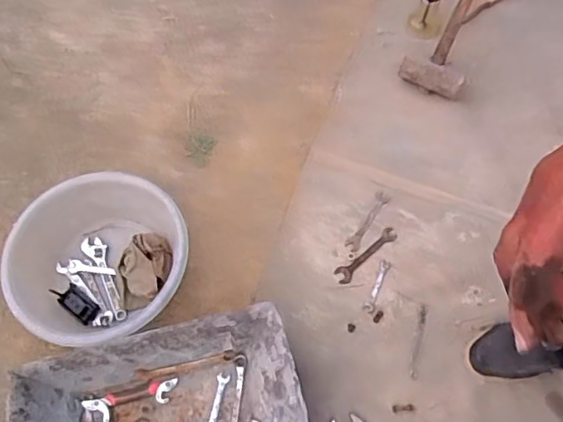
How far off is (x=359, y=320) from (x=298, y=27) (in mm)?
782

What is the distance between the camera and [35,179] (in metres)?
1.21

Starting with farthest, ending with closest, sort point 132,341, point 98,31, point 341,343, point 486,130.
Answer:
point 98,31 > point 486,130 > point 341,343 > point 132,341

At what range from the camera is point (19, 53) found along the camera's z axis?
4.620 ft

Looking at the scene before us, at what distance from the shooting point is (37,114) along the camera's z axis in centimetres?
128.5

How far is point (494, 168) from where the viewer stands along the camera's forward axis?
117.0cm

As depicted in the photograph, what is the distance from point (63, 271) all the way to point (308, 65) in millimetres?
749

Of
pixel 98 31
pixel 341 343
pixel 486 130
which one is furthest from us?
pixel 98 31

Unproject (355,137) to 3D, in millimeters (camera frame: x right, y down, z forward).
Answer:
(166, -165, 1243)

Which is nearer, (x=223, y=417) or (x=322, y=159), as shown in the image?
(x=223, y=417)

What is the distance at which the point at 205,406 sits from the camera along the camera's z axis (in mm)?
987

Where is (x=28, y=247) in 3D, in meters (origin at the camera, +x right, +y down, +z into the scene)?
(-0.493, 0.072, 1.056)

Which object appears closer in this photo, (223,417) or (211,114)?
(223,417)

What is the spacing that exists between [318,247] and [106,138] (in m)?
0.54

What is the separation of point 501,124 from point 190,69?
2.443 feet

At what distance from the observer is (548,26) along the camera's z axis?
1.36 m

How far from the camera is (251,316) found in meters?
0.97

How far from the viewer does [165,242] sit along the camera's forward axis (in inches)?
43.00

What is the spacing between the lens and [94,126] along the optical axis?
1.26m

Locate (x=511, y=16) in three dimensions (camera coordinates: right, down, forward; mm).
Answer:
(571, -484, 1389)

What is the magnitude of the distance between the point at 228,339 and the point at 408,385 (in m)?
0.34

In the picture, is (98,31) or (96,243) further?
(98,31)

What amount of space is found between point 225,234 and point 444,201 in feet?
1.51
